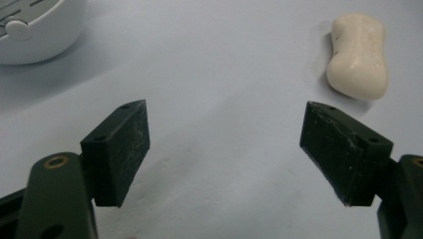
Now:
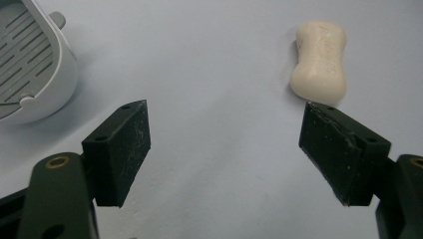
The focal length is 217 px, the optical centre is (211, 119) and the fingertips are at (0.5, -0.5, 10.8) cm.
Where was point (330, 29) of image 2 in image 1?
[373, 23]
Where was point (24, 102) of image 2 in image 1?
[13, 26]
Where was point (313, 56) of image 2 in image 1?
[356, 47]
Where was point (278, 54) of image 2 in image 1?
[311, 44]
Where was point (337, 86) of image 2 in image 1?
[382, 80]
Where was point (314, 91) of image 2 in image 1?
[356, 83]
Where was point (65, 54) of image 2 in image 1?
out of view
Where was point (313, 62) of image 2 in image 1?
[357, 52]
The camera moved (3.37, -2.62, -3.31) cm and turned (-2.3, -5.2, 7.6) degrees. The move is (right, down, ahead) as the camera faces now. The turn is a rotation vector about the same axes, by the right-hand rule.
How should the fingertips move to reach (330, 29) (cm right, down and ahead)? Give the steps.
Same point in image 1: (373, 23)
Lens distortion: small
With the camera's turn undone = (373, 23) rotated by (2.3, 5.2, -7.6) degrees = (393, -20)
Shift in x = 393 - 330 = 63 px
Pixels from centre = 393 - 211 = 182 px
Depth = (focal length × move right - pixels from centre × move ahead) / shift = (217 × 3.37 - 182 × (-3.31)) / 63 = (731.29 - (-602.42)) / 63 = 1333.71 / 63 = 21.2 cm
Right of the camera ≈ 11.8 cm
Down from the camera ≈ -8.9 cm
Offset = (right, down, depth) - fingertips = (11.8, -8.9, 21.2) - (0.5, -0.5, 10.8) = (11.3, -8.4, 10.4) cm
Between the fingers? no
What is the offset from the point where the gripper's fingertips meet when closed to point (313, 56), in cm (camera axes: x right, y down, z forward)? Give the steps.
Same point in image 1: (356, 47)
Lens distortion: small
With the camera's turn undone = (356, 47) rotated by (2.3, 5.2, -7.6) degrees = (376, 10)
Shift in x = 376 - 313 = 63 px
Pixels from centre = 376 - 211 = 165 px
Depth = (focal length × move right - pixels from centre × move ahead) / shift = (217 × 3.37 - 165 × (-3.31)) / 63 = (731.29 - (-546.15)) / 63 = 1277.44 / 63 = 20.3 cm
Right of the camera = (x - centre x) × depth / focal length = (313 - 211) × 20.3 / 217 = 9.5 cm
Down from the camera = (y - centre y) × depth / focal length = (56 - 119) × 20.3 / 217 = -5.9 cm
Offset = (right, down, depth) - fingertips = (9.5, -5.9, 20.3) - (0.5, -0.5, 10.8) = (9.0, -5.4, 9.5) cm
Between the fingers? no
